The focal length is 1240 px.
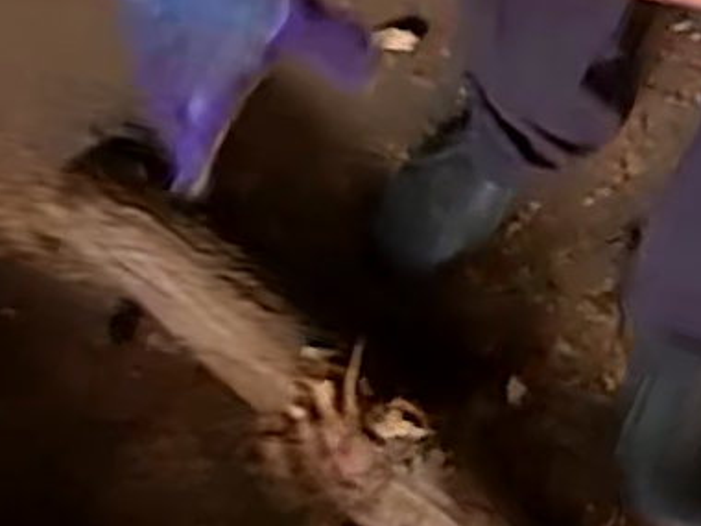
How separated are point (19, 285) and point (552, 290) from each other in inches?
15.98

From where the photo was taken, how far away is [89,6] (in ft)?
3.392

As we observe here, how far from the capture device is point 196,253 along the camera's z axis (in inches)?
33.80

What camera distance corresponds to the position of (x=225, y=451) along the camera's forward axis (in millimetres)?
889

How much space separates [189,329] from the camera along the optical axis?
893 mm

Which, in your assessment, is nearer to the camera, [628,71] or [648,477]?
[648,477]

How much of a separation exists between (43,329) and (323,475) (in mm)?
257

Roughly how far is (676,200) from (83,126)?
46.9cm

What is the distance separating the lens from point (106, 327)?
0.952m

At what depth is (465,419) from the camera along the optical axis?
880 millimetres

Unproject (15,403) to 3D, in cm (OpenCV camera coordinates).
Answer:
(-24.1, 10.2, 90.6)

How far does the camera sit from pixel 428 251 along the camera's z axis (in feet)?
3.024

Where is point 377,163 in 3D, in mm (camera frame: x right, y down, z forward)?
(22, -80, 1017)

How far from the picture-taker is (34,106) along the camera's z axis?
101.5 cm

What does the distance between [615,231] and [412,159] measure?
174mm

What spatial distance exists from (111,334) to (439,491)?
0.292 meters

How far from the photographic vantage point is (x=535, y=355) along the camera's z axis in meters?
0.927

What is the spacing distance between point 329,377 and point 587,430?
0.216m

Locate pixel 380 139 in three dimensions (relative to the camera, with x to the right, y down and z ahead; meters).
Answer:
(0.025, -0.100, 1.018)
